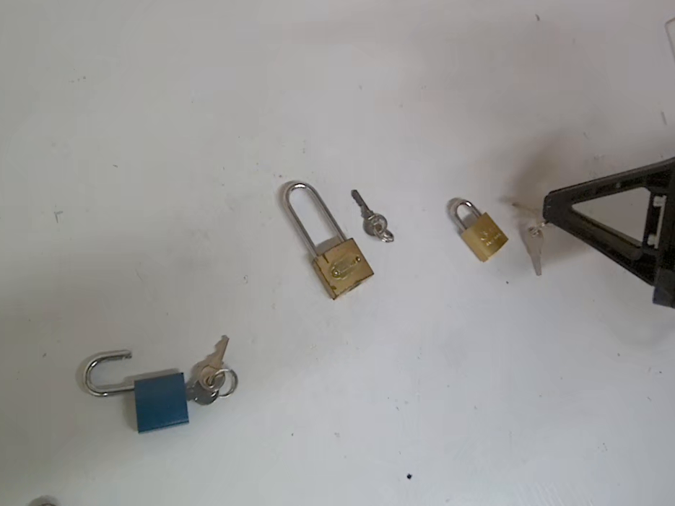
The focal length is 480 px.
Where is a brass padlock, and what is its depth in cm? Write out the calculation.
Location: (340, 264)
Endpoints: (292, 182), (353, 287)
Size in pixels = sqrt((353 - 292)**2 + (287 - 182)**2) = 121 px
Actual size ~ 7.7 cm
Depth = focal length * actual size / size in pixels = 480 * 7.7 / 121 = 30.5 cm
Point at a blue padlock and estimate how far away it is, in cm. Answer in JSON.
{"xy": [162, 403], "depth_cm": 24.2}
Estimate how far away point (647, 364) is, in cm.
34.3
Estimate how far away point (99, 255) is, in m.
0.267
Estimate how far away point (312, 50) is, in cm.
35.5
